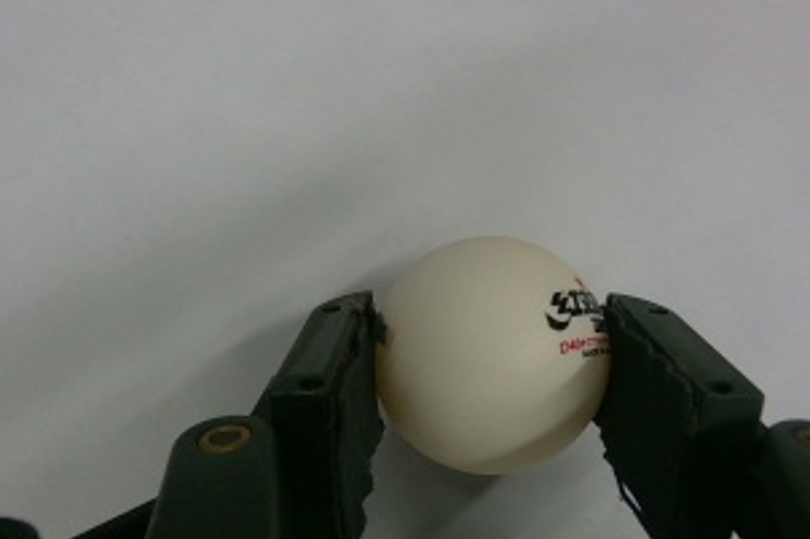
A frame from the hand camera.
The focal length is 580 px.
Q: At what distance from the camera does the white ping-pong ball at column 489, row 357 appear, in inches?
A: 2.9 in.
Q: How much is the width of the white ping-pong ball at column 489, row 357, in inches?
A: 1.3 in.
